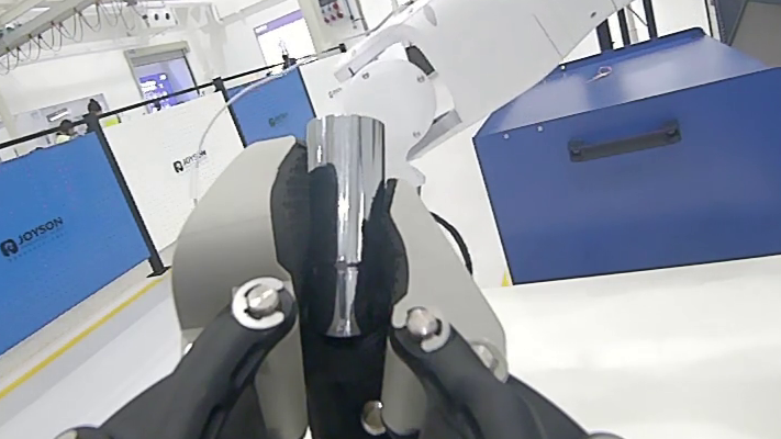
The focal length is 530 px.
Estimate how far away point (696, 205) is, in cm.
70.3
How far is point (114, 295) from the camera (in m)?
3.525
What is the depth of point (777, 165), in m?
0.652
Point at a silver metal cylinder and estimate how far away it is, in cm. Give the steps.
Position in the image: (343, 143)
Opposite edges: (344, 114), (350, 336)
Size in the image = sqrt((350 - 344)^2 + (336 - 114)^2) = 222 px
Real size: about 5.1 cm
Distance = focal length * real size / size in the image = 530 * 5.1 / 222 = 12.2 cm
